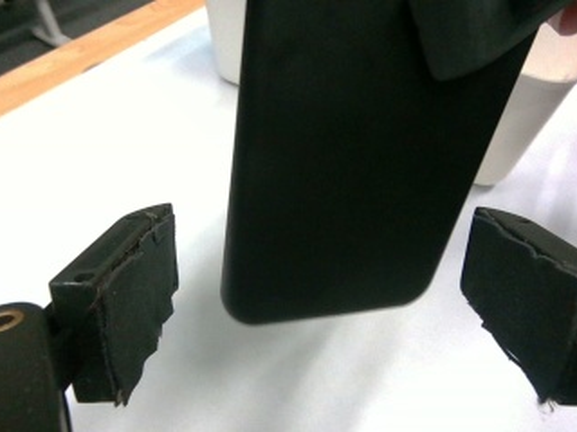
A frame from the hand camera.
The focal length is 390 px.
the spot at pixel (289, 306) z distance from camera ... 5.1 in.
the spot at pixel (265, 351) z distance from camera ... 8.3 in.
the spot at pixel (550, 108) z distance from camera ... 9.1 in.
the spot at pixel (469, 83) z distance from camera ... 4.0 in.
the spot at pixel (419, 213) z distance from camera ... 4.8 in.
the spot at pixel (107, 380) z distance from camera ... 2.5 in.
